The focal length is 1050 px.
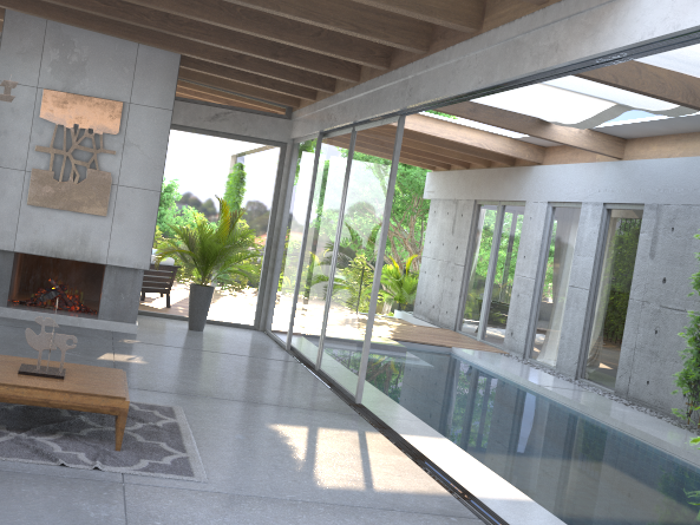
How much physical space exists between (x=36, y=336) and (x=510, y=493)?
3372mm

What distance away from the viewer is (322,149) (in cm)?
1303

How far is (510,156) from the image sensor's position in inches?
668

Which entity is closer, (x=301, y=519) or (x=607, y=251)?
(x=301, y=519)

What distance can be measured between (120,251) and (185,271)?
1.20 meters

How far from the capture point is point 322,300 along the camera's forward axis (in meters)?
11.8

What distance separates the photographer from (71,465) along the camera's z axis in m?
6.01

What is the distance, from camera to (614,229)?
1436cm

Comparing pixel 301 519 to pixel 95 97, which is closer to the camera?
pixel 301 519

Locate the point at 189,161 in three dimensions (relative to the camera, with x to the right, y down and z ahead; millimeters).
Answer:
(-2229, -1409, 14417)

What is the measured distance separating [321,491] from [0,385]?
6.82 feet

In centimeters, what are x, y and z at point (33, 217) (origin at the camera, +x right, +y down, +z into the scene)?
(-366, -52, 1192)

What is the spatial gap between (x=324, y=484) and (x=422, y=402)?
14.6ft

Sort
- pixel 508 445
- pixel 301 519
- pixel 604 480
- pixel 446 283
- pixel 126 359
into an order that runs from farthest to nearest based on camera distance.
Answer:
1. pixel 446 283
2. pixel 126 359
3. pixel 508 445
4. pixel 604 480
5. pixel 301 519

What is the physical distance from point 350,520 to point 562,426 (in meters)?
5.48

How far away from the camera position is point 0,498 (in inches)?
205

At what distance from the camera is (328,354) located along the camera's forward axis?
11.2 m

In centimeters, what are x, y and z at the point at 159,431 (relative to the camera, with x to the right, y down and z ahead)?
(-133, 118, 729)

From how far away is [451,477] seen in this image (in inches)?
290

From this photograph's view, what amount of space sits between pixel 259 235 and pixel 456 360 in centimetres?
347

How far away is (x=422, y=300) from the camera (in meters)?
21.7

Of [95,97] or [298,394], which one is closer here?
[298,394]

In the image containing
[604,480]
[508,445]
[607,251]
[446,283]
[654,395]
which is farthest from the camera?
[446,283]
